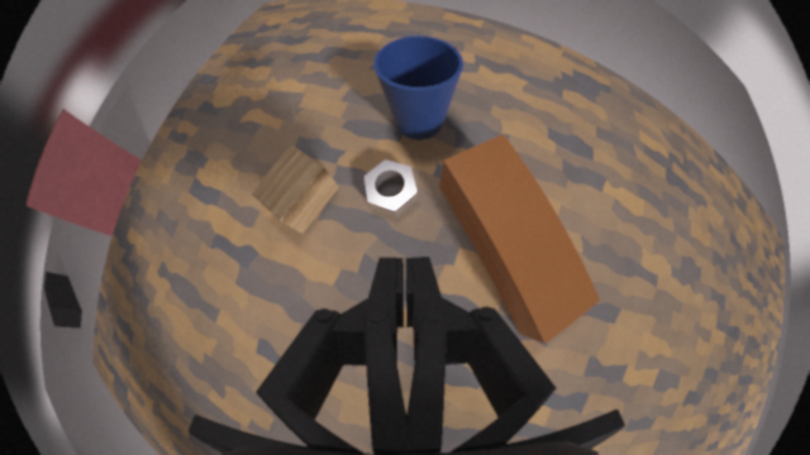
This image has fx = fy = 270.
Q: Vertically, in the gripper's view, how far is the cup at (418,70) from the jaws' center line? Answer in millimetres. Return JSON. Use signs: + is up.
A: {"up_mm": 89}
Q: Distance, please: fingertips to the block at (295,188). Answer in millimetres. Return JSON.
A: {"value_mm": 127}
Q: Tell me whether the jaws would still fall short of the block at (518,238) once pushed 40 mm along their axis. Return JSON.
A: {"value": true}
Q: L/R offset to point (643,110) from the tips? Answer in millimetres. Return JSON. Count left as positive.
A: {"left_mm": -338}
Q: to get to point (401,368), which way does the gripper go and how far on each axis
Answer in millimetres. Return JSON. Count left and up and forward as positive.
A: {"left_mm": 2, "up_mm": -124, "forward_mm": 33}
Q: Lateral offset, tool tip to the block at (518,238)? Answer in millimetres. Return JSON. Use signs: + is left.
A: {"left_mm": -75}
